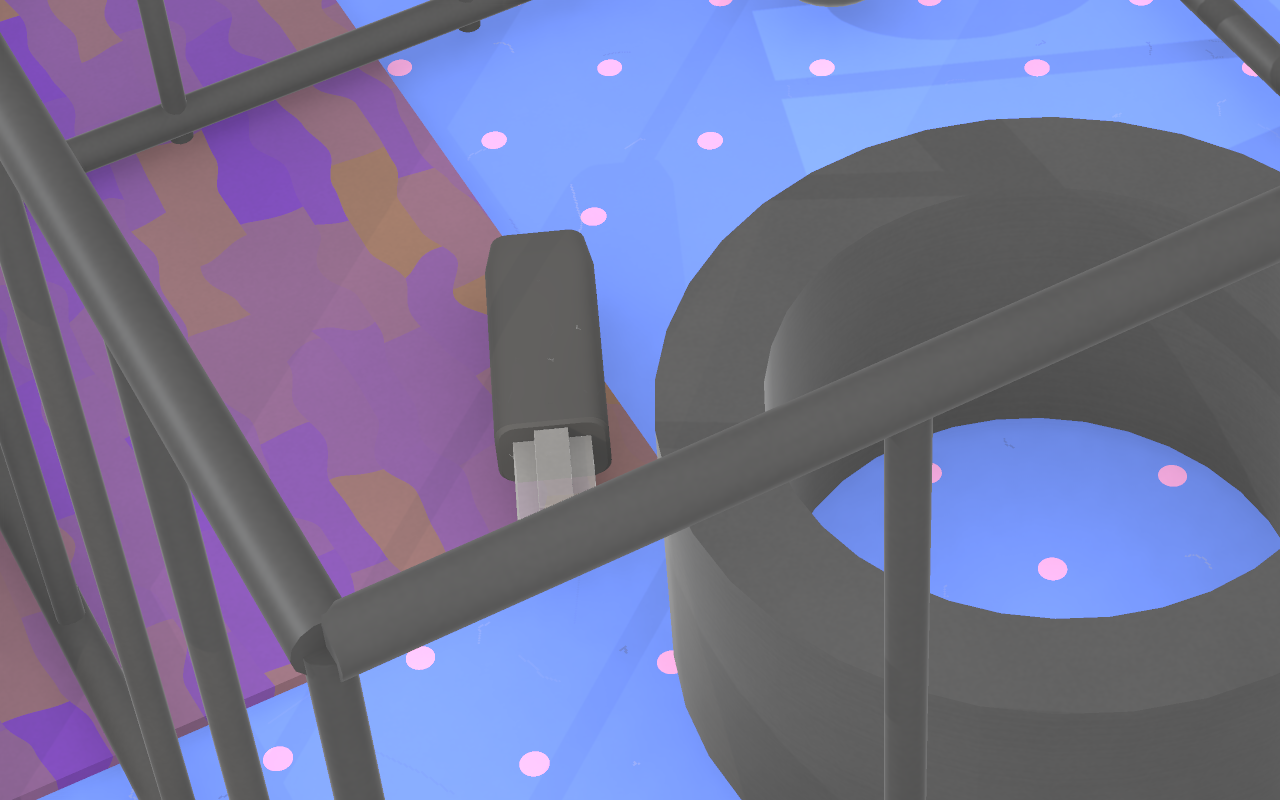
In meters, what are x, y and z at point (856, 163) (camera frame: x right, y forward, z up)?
(0.030, 0.432, 0.033)

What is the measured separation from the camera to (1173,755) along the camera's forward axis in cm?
37.4

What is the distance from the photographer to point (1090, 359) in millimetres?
451

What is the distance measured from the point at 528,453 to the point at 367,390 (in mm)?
36

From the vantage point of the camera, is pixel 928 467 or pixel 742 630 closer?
pixel 928 467

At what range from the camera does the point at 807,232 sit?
42.3 centimetres

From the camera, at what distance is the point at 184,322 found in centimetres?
48.6

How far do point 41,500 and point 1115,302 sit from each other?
0.657 ft

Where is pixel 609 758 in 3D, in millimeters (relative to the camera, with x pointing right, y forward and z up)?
(-4, 427, -50)

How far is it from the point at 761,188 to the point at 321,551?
101mm

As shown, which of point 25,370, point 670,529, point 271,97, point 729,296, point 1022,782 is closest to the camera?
point 670,529

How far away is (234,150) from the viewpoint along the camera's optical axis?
51.2cm

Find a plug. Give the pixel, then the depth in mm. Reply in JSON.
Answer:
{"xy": [546, 367], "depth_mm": 457}

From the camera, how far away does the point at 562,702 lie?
0.434 m

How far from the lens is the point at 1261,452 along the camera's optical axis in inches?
17.29

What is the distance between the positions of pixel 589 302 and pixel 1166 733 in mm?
132

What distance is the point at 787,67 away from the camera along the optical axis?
0.521m

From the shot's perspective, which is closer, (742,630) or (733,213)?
(742,630)
